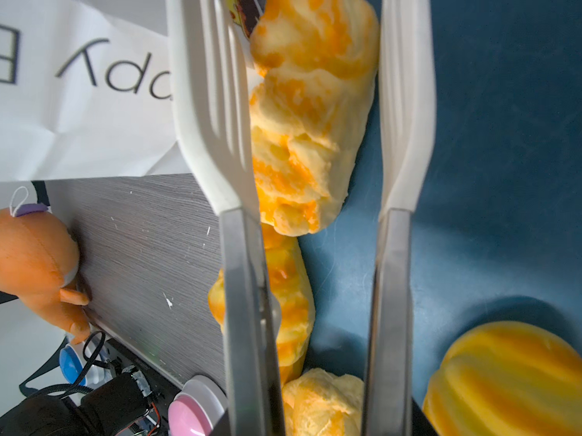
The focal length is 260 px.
Q1. Any pale golden loaf in view? (Y/N)
A1. Y.

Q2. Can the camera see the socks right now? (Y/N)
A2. N.

